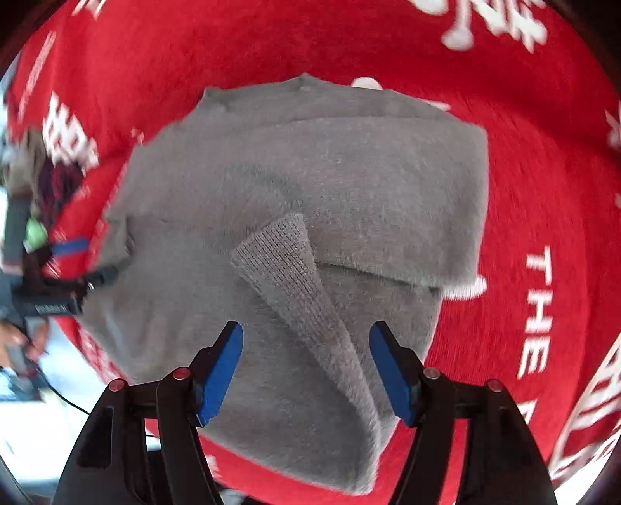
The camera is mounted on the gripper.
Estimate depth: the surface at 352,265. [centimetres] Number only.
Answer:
15.2
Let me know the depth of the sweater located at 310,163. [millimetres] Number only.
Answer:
177
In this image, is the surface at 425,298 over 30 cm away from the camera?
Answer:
No
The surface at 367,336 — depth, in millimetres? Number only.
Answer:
143
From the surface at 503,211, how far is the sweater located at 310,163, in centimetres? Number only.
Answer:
16.7
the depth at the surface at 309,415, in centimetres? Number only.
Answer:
13.5
